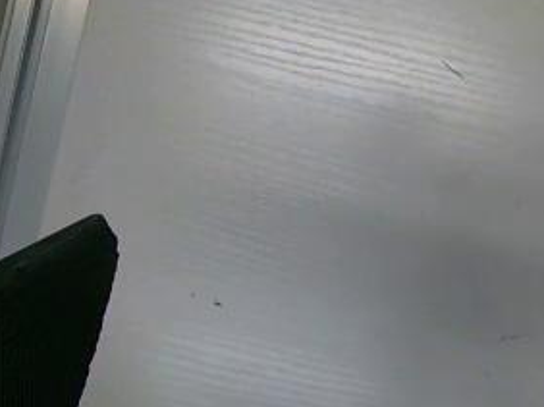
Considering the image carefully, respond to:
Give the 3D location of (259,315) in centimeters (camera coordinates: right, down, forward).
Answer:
(-0.5, 5.2, 36.7)

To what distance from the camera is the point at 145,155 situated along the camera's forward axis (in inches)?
14.43

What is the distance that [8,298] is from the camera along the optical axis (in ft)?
0.359

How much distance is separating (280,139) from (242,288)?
2.86 inches

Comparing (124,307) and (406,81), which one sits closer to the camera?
(406,81)

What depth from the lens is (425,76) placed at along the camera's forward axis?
0.340 meters

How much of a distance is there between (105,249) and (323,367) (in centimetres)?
23.4

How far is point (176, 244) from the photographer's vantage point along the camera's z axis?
1.212 ft

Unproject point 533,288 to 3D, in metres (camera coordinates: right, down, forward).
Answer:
(0.121, 0.039, 0.343)

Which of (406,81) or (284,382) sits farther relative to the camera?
(284,382)

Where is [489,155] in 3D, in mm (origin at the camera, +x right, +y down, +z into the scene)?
(100, -22, 339)

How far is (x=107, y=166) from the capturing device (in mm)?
370

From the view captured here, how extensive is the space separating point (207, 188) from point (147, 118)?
43mm

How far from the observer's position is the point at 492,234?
0.344m

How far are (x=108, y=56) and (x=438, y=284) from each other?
0.188 metres

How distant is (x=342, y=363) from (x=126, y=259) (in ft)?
0.374

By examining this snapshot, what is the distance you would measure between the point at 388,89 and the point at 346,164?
4.0cm

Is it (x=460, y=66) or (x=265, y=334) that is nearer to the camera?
(x=460, y=66)

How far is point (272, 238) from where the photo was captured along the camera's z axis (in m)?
0.361

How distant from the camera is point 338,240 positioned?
1.168ft

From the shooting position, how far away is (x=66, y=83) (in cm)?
37.1
